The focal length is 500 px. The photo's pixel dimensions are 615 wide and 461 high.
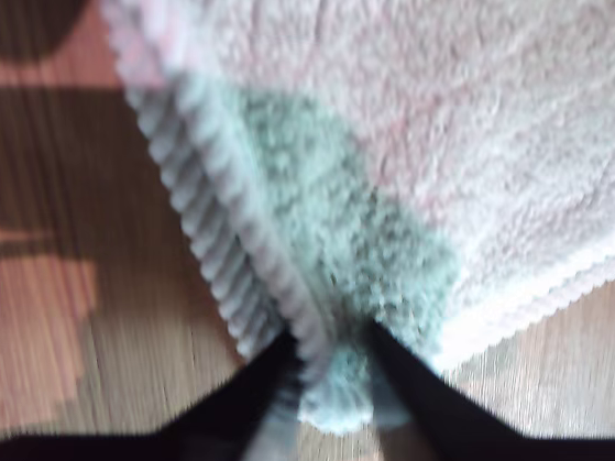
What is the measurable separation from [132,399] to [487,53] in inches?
4.85

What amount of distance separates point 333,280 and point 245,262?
0.022 meters

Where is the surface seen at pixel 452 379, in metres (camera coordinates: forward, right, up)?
(0.167, 0.049, -0.050)

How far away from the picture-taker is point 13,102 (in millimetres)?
98

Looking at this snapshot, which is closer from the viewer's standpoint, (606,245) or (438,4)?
(438,4)

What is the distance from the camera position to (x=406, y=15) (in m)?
0.111

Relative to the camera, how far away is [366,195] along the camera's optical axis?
122 millimetres

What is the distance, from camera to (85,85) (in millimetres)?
102

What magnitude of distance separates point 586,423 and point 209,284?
18.1cm

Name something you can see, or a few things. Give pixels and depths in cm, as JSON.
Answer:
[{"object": "towel", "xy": [408, 97], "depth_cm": 11.7}]

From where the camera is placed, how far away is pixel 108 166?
0.108 metres

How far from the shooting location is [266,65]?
10.4 cm

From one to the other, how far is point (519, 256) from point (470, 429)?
0.269 ft

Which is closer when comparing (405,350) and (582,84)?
(405,350)

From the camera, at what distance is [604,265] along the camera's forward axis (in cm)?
16.2

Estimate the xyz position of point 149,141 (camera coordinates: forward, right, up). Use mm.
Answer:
(109, -34, 19)

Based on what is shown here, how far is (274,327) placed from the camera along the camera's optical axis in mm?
122

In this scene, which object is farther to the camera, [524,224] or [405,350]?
[524,224]
